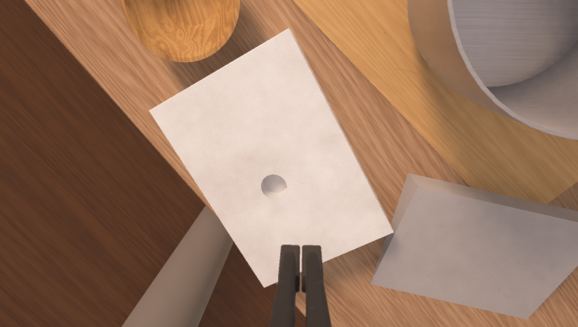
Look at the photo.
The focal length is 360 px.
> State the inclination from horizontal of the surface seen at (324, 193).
0 deg
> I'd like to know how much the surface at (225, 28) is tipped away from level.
52 deg
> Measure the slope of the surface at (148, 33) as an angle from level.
52 deg
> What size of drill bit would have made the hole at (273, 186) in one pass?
2.1 cm
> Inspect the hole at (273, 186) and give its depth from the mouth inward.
1.3 cm
